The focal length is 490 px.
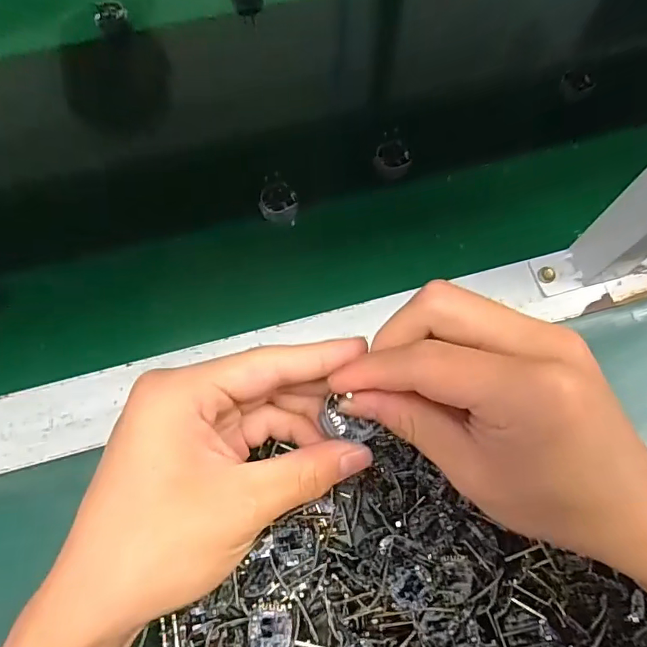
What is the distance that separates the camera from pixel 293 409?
221 millimetres

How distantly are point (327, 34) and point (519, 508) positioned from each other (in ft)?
2.798

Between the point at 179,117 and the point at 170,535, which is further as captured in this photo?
the point at 179,117

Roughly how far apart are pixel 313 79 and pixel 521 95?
350mm

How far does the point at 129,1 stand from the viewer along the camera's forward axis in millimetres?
579

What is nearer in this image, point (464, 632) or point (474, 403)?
point (474, 403)

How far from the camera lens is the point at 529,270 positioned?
0.351 m

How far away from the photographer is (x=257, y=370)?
18.7 centimetres

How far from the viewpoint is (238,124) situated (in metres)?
0.912

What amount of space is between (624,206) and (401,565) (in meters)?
0.239

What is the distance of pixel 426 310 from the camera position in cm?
18.4

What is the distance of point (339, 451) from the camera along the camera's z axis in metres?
0.196

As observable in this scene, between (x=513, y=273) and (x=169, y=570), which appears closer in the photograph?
(x=169, y=570)

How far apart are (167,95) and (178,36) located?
105mm

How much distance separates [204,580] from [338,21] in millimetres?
866

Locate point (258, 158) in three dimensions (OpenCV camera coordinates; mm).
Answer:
(-123, -312, 936)

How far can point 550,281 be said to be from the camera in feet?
1.139

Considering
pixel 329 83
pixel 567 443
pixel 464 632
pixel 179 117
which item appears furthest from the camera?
pixel 179 117

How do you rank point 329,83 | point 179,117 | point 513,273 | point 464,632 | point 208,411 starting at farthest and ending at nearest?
point 179,117 → point 329,83 → point 513,273 → point 464,632 → point 208,411

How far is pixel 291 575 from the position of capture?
267mm

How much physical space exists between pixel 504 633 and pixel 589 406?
17.0 cm

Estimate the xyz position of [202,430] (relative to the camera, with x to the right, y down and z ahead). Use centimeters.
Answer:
(-4.3, 3.8, 17.4)

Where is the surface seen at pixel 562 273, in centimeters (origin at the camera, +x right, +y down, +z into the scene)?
(17.0, -3.5, 35.1)
